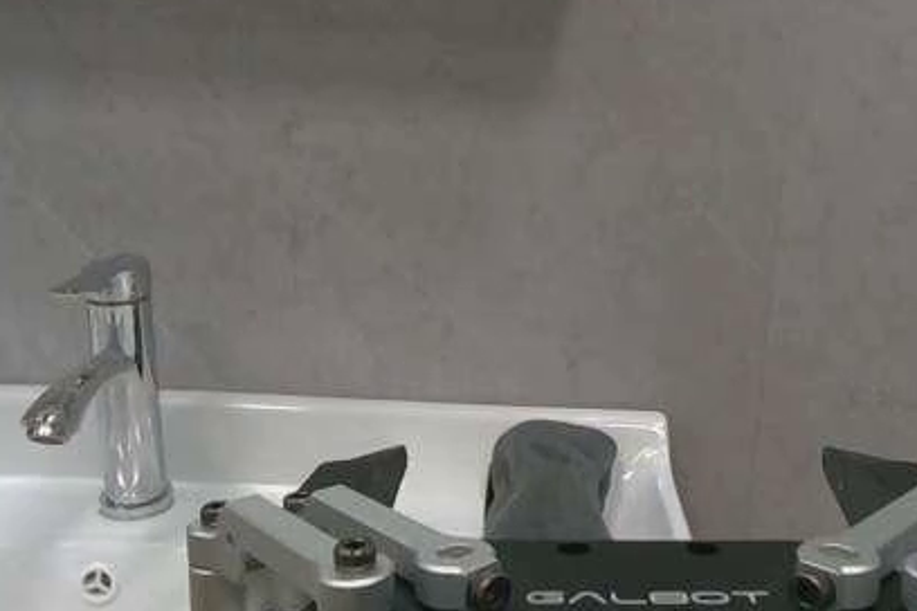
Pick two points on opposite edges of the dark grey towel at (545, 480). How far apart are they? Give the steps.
Real size ≈ 8.6 cm
Edge pixels: (490, 478), (609, 483)
Size in the image = √((609 - 490)² + (483 - 478)²) = 119 px
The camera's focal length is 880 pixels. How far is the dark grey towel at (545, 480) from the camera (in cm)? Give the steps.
Distance from the camera = focal length × real size / size in the image = 880 × 8.6 / 119 = 63.6 cm
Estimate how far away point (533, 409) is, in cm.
71.7
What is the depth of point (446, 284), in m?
0.698
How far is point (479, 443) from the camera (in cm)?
69.2
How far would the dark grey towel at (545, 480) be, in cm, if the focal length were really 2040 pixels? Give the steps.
Distance from the camera = focal length × real size / size in the image = 2040 × 8.6 / 119 = 147.4 cm
